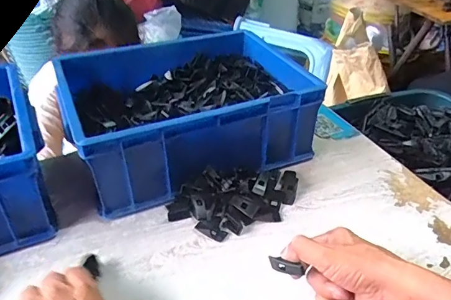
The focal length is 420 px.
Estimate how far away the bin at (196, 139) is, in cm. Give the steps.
Opposite edges: (65, 134), (326, 86)
True size: about 41.9 cm
Apparent size = sqrt((326 - 65)^2 + (134 - 86)^2) = 265 px
Distance = focal length * true size / apparent size = 420 * 41.9 / 265 = 66.4 cm
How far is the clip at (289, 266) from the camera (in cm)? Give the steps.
Opposite edges: (269, 259), (306, 270)
True size: about 4.0 cm
Apparent size = sqrt((306 - 269)^2 + (270 - 259)^2) = 39 px
Distance = focal length * true size / apparent size = 420 * 4.0 / 39 = 43.1 cm
